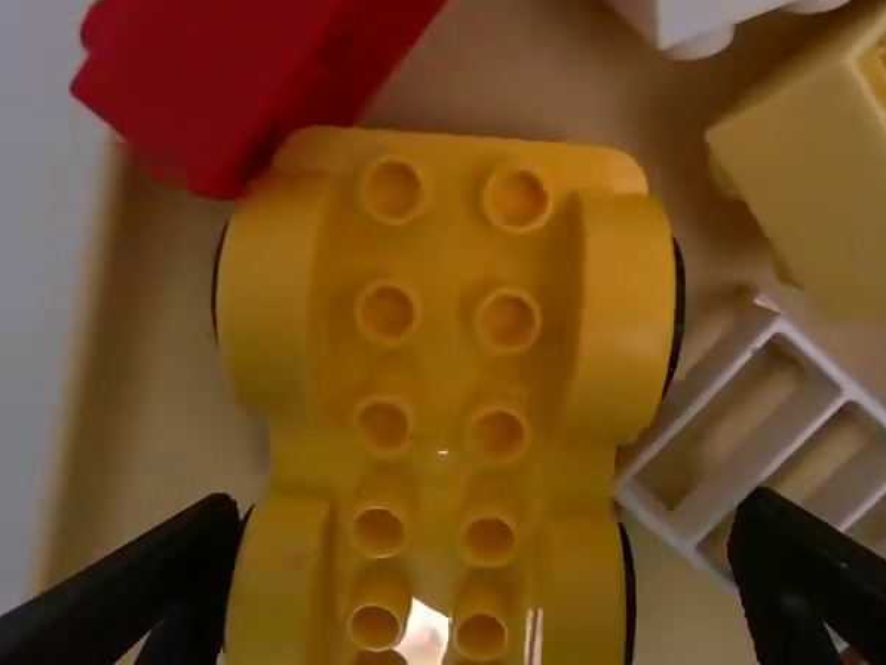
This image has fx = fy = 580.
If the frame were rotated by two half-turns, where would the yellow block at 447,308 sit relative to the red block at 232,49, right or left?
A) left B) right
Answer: B
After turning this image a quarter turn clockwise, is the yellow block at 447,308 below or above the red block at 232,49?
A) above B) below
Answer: B
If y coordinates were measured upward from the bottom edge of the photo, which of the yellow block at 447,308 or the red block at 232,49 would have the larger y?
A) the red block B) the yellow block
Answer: A
